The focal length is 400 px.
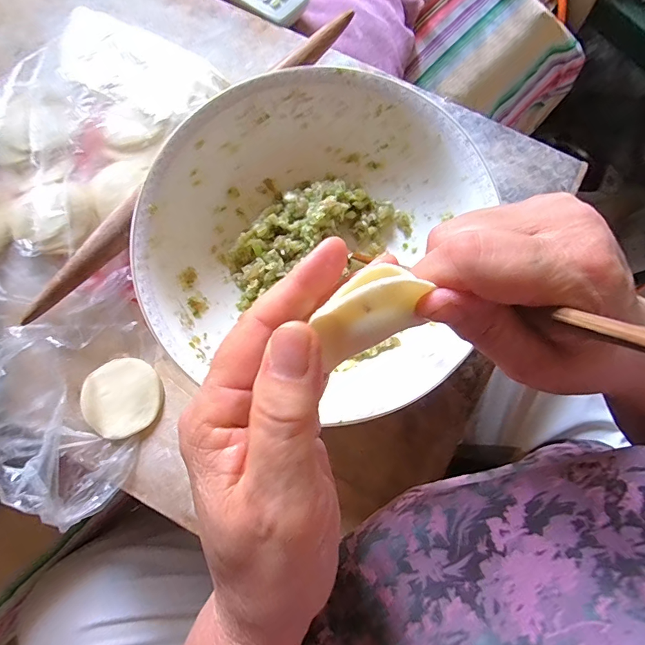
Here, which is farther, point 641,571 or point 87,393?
point 87,393

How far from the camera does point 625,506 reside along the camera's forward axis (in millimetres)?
176

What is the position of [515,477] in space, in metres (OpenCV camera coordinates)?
(0.088, 0.071, 0.185)

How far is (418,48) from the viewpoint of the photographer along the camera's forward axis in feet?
1.353

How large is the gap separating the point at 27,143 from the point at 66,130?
0.043 m

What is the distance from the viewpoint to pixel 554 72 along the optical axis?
19.59 inches

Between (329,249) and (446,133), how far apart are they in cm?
16.1

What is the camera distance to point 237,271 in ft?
0.975

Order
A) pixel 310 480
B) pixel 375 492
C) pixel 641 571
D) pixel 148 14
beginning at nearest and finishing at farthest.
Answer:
pixel 310 480
pixel 641 571
pixel 375 492
pixel 148 14

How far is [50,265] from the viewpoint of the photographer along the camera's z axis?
1.000 ft

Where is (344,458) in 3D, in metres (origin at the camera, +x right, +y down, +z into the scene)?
(0.016, 0.096, 0.283)

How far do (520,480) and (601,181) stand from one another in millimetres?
904

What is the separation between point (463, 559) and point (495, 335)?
4.12 inches

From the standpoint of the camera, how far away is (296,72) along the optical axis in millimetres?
265

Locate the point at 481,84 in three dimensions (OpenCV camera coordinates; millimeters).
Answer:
(172, -258, 439)

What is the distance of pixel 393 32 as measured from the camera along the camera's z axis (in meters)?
0.387

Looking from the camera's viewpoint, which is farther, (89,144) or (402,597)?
(89,144)

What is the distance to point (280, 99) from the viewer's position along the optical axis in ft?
0.899

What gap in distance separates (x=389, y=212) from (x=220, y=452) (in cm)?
22.0

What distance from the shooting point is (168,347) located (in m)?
0.231

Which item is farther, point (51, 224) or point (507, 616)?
point (51, 224)

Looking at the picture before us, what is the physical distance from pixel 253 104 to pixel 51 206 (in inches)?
6.73

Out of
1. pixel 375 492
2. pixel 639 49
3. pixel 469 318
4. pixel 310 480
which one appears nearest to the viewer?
pixel 310 480
